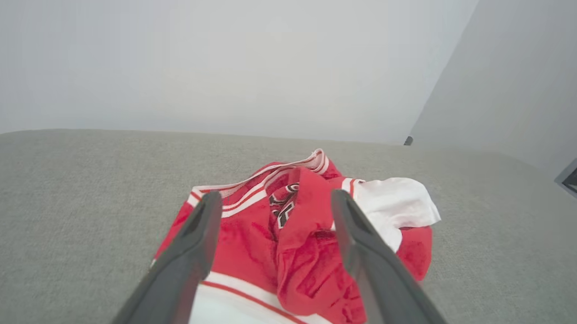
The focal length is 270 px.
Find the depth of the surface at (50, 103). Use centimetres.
56.1 cm
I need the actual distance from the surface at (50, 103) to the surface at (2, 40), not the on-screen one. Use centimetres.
13.6 cm
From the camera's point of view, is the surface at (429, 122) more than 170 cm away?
no
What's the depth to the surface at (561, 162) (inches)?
46.1 in
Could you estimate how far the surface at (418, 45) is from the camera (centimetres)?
66.2 cm
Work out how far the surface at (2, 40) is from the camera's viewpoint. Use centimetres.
47.4 cm
